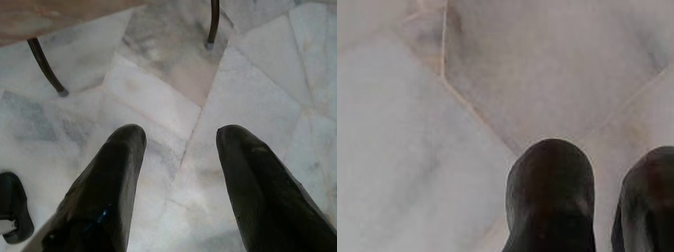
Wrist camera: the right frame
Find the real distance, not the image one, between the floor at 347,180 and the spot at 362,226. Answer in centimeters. About 6.1 cm apart.
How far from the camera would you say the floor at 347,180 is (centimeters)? Estimated at 67.9 cm.
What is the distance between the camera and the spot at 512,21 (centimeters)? Around 65.8 cm.
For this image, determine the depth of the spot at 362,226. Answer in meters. 0.673 m from the camera.
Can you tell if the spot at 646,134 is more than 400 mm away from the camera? yes
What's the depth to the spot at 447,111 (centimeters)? 66.4 cm, roughly.
